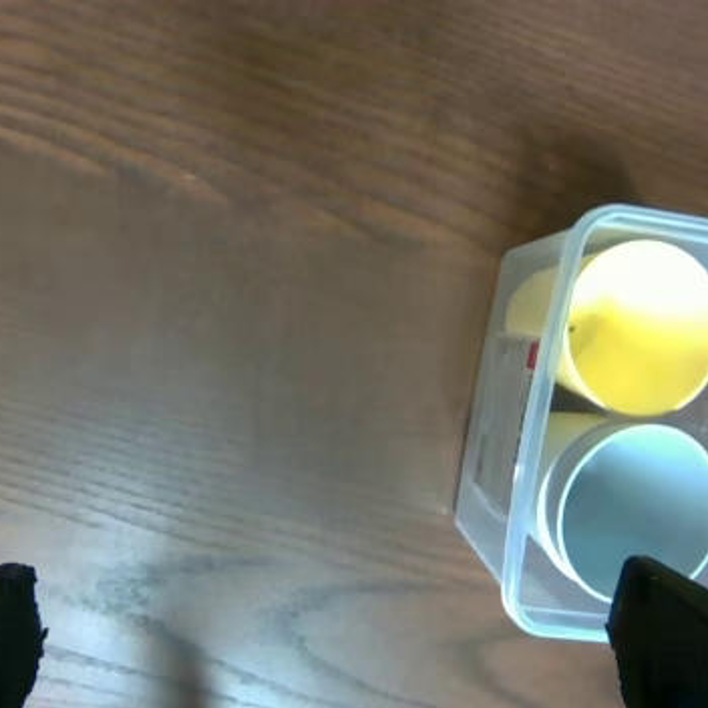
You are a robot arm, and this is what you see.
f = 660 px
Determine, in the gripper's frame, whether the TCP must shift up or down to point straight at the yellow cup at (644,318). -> Move down.
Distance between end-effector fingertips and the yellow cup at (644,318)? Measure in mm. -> About 284 mm from the yellow cup at (644,318).
